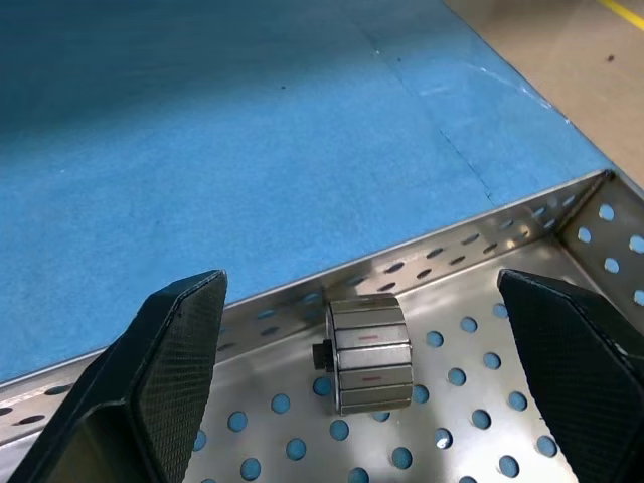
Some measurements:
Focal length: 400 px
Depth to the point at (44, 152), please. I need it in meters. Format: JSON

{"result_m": 0.195}

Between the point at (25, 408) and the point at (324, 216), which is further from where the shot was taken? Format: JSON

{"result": "point at (324, 216)"}

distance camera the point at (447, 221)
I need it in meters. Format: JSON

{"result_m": 0.183}

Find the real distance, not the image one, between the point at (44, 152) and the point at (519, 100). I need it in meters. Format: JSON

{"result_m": 0.256}

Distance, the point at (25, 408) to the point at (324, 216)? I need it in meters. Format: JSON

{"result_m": 0.127}

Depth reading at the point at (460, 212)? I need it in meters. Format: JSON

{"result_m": 0.186}

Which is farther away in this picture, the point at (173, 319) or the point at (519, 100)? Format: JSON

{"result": "point at (519, 100)"}

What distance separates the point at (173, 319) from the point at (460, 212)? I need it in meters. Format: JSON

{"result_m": 0.151}

